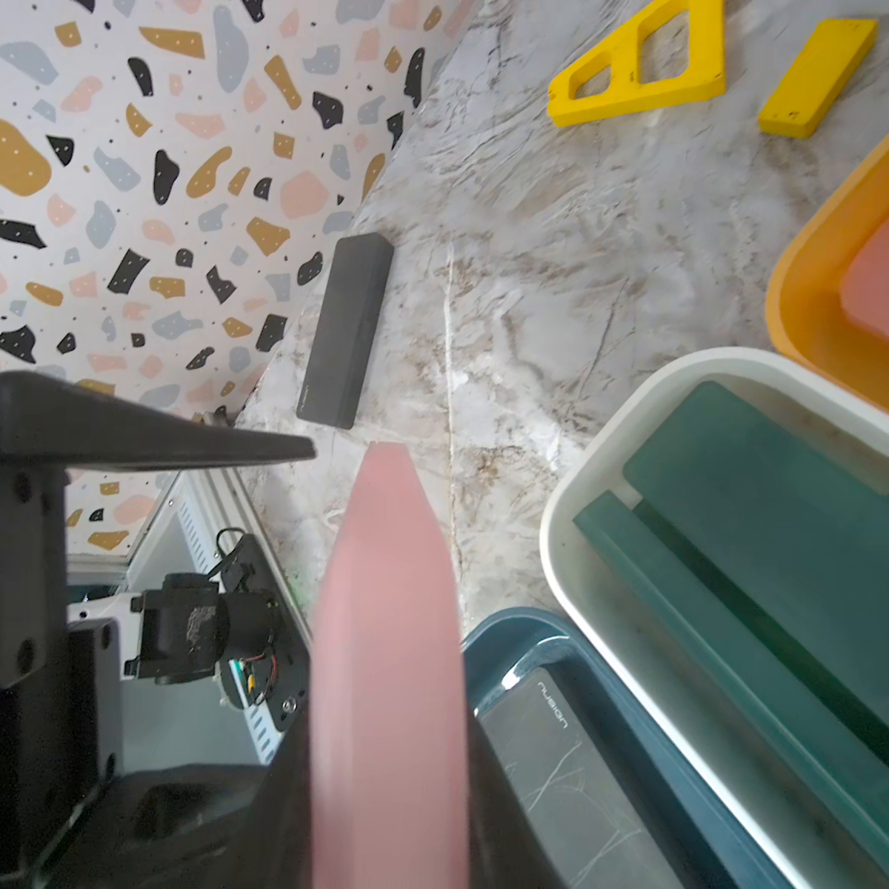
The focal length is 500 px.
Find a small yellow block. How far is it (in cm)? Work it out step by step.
Position in the image: (830, 57)
Edge pixels: (794, 59), (841, 90)
Apparent span = √((841 − 794)² + (90 − 59)²) = 56 px
True span ≈ 3.3 cm
Distance = focal length × true span / apparent span = 500 × 3.3 / 56 = 29.5 cm
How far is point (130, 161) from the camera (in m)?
0.51
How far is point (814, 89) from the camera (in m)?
0.30
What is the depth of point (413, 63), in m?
0.59
